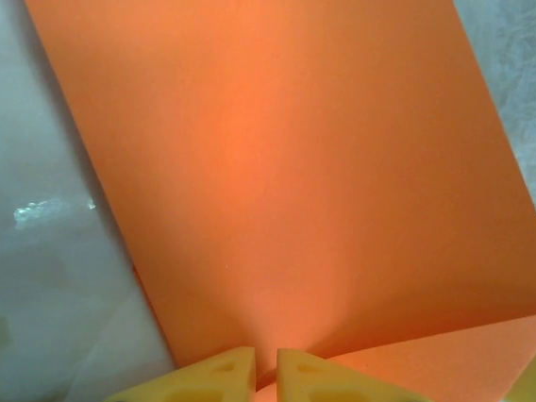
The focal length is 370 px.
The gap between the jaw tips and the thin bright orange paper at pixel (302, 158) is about 5 centimetres.
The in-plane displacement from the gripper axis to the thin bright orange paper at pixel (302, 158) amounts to 1 centimetre right and 5 centimetres up.
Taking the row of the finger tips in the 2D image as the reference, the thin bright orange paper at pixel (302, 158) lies above it.
